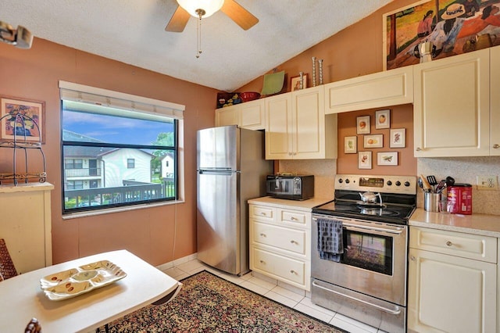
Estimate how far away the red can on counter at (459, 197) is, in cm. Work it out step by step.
Endpoints: (459, 183), (459, 214)
True size ≈ 26.0 cm
Size in the image = 214 - 183 = 31 px
Focal length ≈ 250 px
Distance from the camera = focal length · true size / size in the image = 250 · 26.0 / 31 = 209.7 cm
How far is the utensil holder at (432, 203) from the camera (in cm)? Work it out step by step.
Endpoints: (432, 191), (432, 211)
True size ≈ 18.0 cm
Size in the image = 211 - 191 = 20 px
Distance from the camera = focal length · true size / size in the image = 250 · 18.0 / 20 = 225.0 cm
